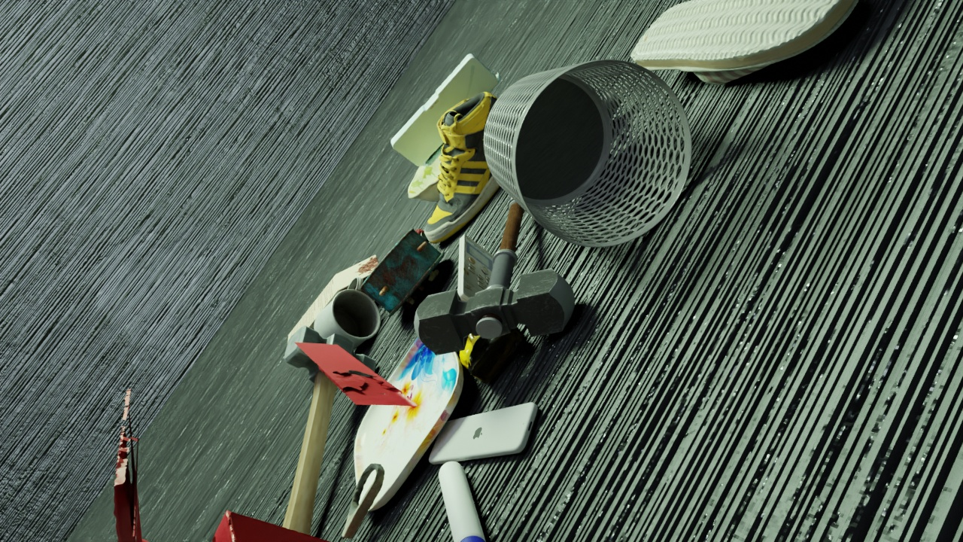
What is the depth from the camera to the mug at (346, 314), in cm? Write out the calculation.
Edge pixels: (366, 293), (325, 339)
Physical size parallel to the image plane ≈ 9.6 cm
Size in pixels = √((366 - 325)² + (339 - 293)²) = 62 px
Focal length ≈ 690 px
Depth = focal length × physical size / size in pixels = 690 × 9.6 / 62 = 106.8 cm
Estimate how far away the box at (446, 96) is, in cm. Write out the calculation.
Edge pixels: (485, 66), (404, 157)
Physical size parallel to the image plane ≈ 20.2 cm
Size in pixels = √((485 - 404)² + (157 - 66)²) = 122 px
Depth = focal length × physical size / size in pixels = 690 × 20.2 / 122 = 114.2 cm
